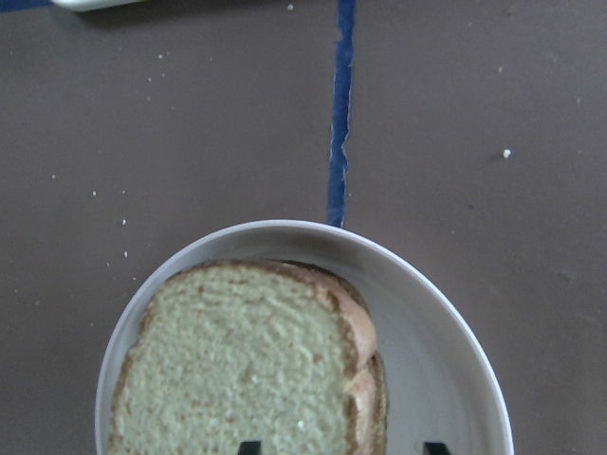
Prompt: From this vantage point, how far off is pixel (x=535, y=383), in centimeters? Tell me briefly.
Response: Depth: 19.9 centimeters.

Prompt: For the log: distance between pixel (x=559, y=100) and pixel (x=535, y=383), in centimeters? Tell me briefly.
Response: Approximately 13.0 centimeters.

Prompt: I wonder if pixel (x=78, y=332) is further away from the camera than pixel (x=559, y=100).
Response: Yep.

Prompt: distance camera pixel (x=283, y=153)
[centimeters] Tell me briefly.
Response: Pixel (x=283, y=153) sits about 23.9 centimeters away.

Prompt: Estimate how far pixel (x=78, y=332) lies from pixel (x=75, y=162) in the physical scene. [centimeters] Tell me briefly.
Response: That's roughly 10.7 centimeters.

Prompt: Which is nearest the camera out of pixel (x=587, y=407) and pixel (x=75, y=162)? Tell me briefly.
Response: Pixel (x=587, y=407), I think.

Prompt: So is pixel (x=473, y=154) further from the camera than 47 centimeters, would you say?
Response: Nope.

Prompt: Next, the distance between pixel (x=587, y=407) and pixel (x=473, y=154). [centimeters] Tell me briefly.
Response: Roughly 12.4 centimeters.

